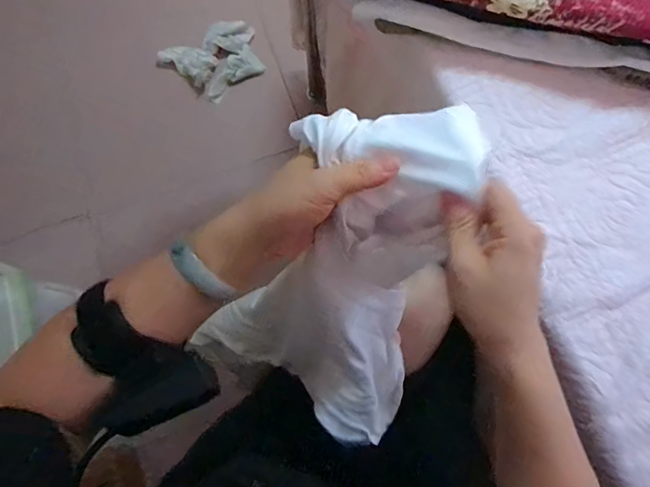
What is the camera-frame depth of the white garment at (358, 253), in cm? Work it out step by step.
Edge pixels: (469, 106), (321, 425)
Real size parallel to the image plane ~ 29.6 cm
Apparent size = sqrt((469 - 321)**2 + (425 - 106)**2) = 352 px
Focal length ~ 460 px
Distance from the camera = focal length * real size / apparent size = 460 * 29.6 / 352 = 38.7 cm
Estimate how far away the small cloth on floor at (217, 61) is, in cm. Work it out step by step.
Edge pixels: (160, 67), (248, 23)
Real size parallel to the image plane ~ 22.7 cm
Apparent size = sqrt((248 - 160)**2 + (67 - 23)**2) = 98 px
Distance from the camera = focal length * real size / apparent size = 460 * 22.7 / 98 = 106.6 cm
